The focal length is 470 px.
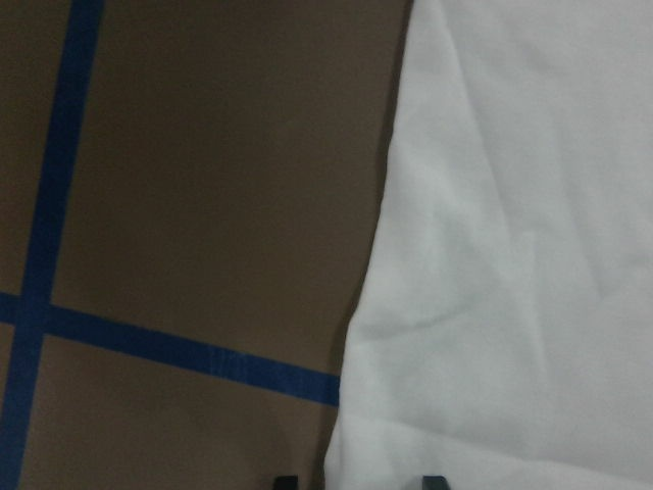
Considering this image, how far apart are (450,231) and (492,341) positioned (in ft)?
0.121

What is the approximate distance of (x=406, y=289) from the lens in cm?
14.4

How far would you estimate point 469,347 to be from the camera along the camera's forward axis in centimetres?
14.8

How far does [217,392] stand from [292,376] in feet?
0.080

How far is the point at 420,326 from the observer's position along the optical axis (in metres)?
0.146

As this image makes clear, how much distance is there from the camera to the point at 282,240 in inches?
5.72

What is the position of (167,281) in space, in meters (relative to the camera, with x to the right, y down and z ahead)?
(-0.050, 0.010, 0.148)

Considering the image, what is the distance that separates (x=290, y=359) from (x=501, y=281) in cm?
6.9

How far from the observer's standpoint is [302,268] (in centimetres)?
14.6

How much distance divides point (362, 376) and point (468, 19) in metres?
0.110

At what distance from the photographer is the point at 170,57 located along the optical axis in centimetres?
14.2

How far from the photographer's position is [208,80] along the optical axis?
142mm

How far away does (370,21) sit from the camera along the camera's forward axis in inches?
5.45

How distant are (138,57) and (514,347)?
0.145m

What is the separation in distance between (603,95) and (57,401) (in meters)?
0.193

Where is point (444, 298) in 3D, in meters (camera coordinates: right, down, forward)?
(0.036, 0.015, 0.145)

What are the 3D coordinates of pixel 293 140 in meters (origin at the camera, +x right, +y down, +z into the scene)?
(-0.010, -0.032, 0.143)

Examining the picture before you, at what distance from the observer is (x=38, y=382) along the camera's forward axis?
152mm
